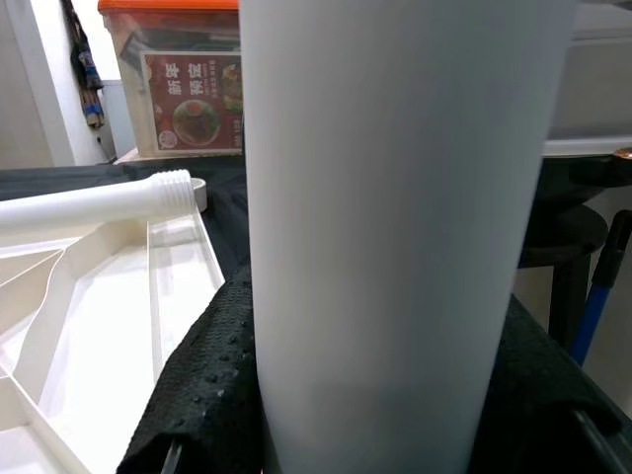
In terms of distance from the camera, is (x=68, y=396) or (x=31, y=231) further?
(x=31, y=231)

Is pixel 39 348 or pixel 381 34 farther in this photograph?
pixel 39 348

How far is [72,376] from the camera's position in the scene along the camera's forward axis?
0.220 meters

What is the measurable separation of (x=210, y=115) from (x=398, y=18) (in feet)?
2.765

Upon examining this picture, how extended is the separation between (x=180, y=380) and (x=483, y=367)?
0.043 meters

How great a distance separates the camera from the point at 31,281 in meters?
0.295

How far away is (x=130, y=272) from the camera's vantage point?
325mm

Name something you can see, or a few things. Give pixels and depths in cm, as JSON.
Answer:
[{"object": "loose threaded leg", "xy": [100, 202], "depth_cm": 38.3}]

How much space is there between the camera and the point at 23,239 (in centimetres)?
36.1

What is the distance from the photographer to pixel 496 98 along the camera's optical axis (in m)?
0.049

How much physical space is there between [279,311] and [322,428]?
1.8 centimetres

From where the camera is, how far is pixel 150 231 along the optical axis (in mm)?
383

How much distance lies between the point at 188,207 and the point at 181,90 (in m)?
0.488

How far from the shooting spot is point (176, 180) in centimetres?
40.8

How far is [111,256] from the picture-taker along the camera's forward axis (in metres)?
0.357

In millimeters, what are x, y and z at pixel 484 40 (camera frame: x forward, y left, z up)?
(46, -19, 22)

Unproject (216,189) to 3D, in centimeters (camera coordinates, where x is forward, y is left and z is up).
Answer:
(55.1, 14.0, 6.4)

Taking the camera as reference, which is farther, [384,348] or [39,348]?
[39,348]
